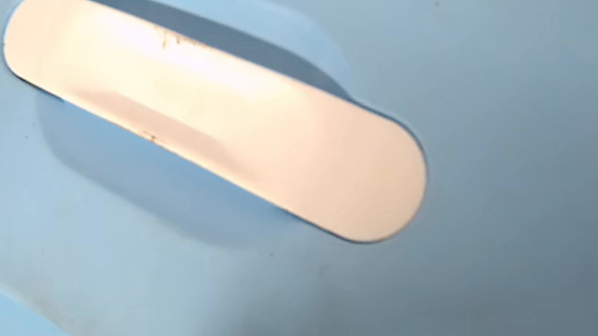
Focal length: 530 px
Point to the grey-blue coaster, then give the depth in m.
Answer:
I'd need a view that shows the grey-blue coaster, and this one doesn't.
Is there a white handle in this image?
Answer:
Yep
